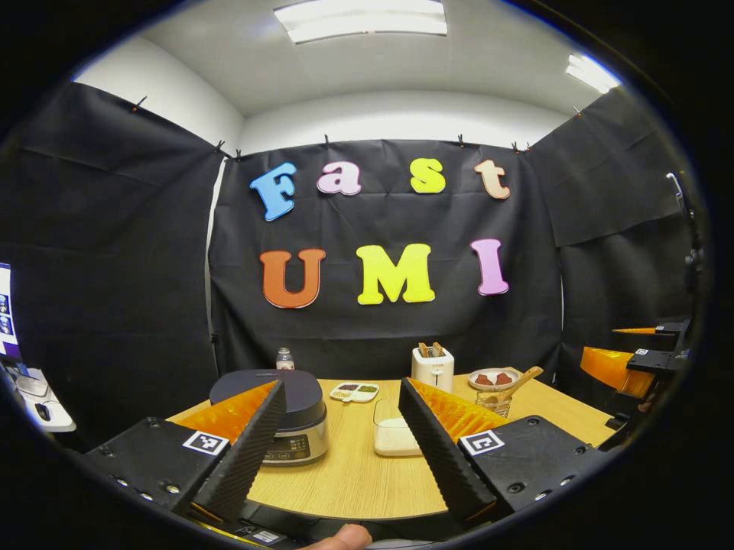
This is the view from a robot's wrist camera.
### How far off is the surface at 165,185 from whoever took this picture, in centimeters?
75.5 centimeters.

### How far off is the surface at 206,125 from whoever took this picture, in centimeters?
127.6 centimeters.

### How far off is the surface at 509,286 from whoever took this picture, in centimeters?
96.5 centimeters.

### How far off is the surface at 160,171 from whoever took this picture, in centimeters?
71.1 centimeters.

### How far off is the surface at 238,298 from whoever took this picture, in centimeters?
102.1 centimeters.

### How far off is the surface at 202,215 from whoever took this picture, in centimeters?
99.8 centimeters.

